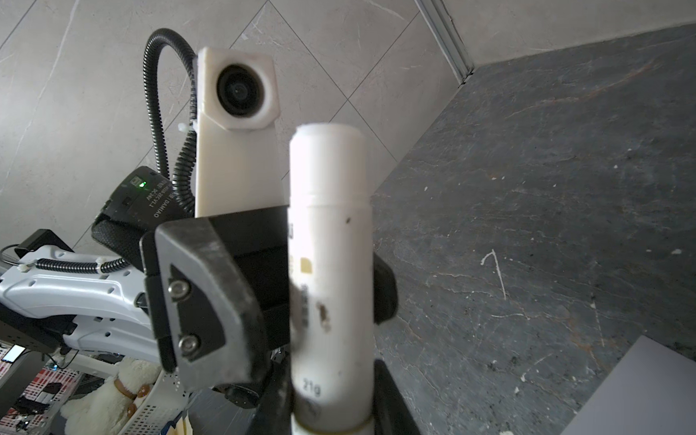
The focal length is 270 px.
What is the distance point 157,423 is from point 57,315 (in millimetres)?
559

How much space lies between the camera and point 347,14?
616 mm

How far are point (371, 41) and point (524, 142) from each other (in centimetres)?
41.9

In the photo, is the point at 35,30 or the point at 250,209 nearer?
the point at 250,209

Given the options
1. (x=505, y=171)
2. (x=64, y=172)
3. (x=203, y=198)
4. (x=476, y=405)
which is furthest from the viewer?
(x=64, y=172)

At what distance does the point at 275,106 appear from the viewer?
13.5 cm

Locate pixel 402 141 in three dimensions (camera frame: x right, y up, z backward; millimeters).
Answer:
(150, 197, -755)

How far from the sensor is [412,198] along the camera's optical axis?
22.02 inches

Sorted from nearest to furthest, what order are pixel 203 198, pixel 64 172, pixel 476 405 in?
pixel 203 198
pixel 476 405
pixel 64 172

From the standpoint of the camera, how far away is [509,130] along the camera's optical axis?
0.480m

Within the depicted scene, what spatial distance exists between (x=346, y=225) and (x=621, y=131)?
452 mm

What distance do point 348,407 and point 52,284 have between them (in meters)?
0.363

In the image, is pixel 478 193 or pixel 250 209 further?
pixel 478 193

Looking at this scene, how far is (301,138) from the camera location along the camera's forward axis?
7.0 centimetres

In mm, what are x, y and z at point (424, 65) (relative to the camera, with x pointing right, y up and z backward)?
(198, 373, -714)

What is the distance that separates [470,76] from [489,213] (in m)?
0.428

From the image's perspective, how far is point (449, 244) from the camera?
42.7cm

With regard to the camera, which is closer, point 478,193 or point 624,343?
point 624,343

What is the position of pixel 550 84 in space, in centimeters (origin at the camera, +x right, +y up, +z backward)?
(34.5, 21.3, -47.6)

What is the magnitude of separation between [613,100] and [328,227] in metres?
0.502

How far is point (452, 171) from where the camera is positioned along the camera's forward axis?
52.2 centimetres

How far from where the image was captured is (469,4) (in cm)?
60.9

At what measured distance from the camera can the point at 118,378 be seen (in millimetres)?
681
